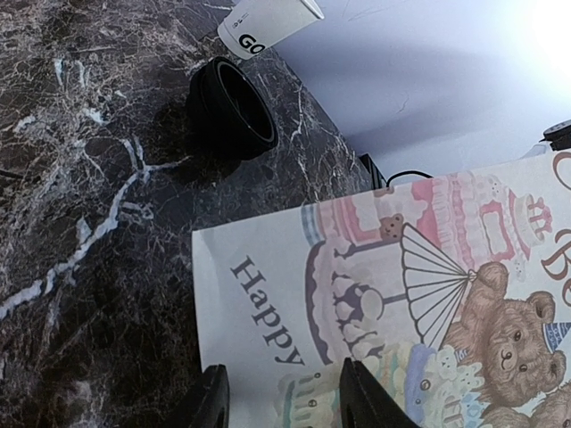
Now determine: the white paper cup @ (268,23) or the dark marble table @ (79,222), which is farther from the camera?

white paper cup

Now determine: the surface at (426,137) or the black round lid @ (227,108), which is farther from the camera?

surface at (426,137)

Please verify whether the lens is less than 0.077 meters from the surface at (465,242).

no

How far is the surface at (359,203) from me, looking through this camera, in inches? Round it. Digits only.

5

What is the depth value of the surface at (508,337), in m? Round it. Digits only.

0.09

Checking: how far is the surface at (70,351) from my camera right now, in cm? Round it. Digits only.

10

